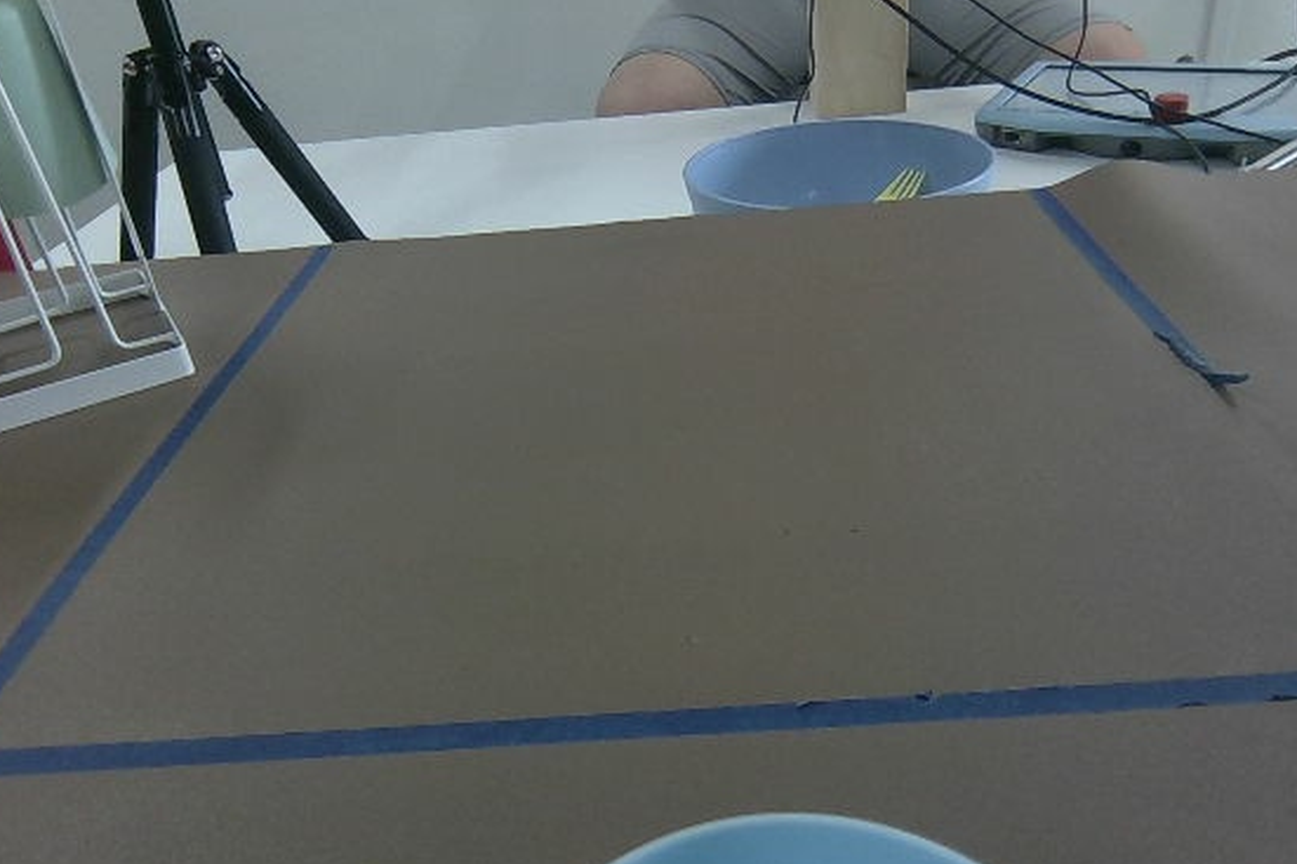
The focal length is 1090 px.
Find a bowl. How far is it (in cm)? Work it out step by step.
Pixel: (825, 161)
Edges: (683, 176), (990, 148)
Size in the image = √((990 − 683)² + (176 − 148)²) = 308 px
True size ≈ 19.6 cm
Distance = focal length × true size ÷ size in the image = 1090 × 19.6 ÷ 308 = 69.4 cm
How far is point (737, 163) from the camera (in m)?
0.75
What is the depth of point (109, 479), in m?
0.42
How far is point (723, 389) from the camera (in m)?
0.44
